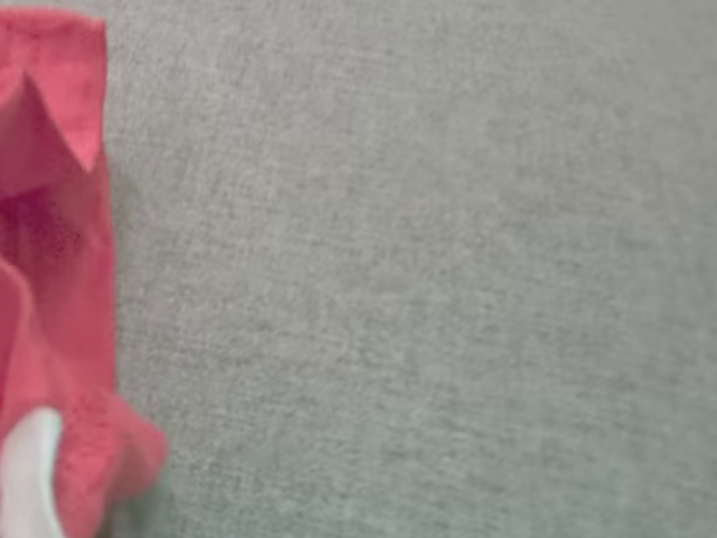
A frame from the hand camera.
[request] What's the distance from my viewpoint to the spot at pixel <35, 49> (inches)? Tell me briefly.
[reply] About 5.7 in from the camera.
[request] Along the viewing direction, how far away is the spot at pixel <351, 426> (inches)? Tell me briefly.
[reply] Around 5.2 in.
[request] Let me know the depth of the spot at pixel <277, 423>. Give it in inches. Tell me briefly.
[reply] About 5.1 in from the camera.
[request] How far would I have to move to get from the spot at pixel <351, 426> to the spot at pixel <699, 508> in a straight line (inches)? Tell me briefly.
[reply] 1.8 in
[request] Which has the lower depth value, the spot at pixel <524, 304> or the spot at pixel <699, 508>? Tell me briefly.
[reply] The spot at pixel <699, 508>, it seems.
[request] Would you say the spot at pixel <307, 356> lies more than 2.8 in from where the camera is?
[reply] yep
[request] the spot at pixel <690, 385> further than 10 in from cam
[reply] nope
